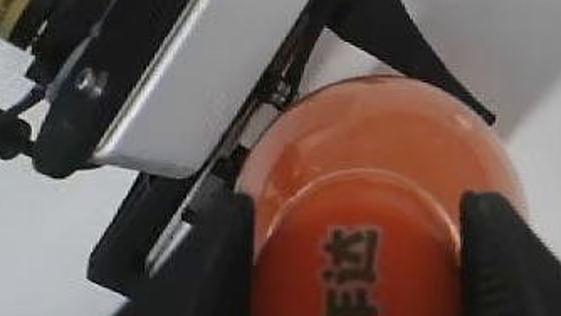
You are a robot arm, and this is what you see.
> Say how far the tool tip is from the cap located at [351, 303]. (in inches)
0.5
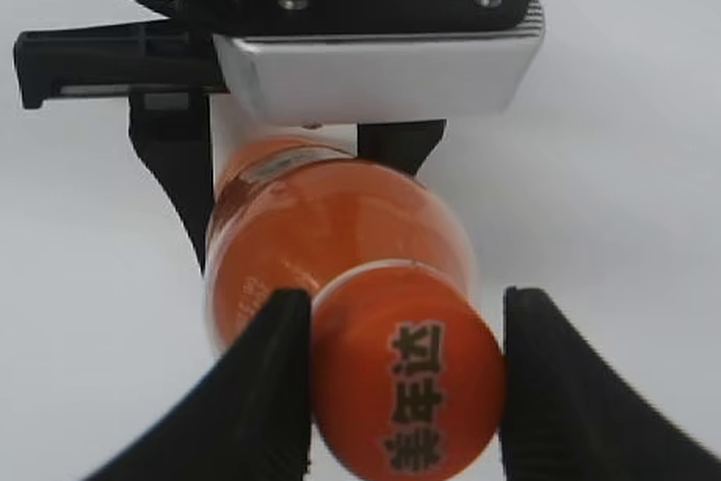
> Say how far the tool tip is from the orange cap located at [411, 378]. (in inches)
0.5
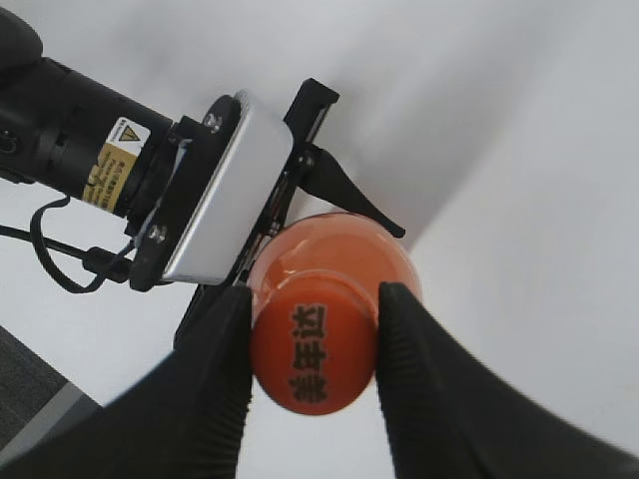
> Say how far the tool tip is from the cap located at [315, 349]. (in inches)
0.5
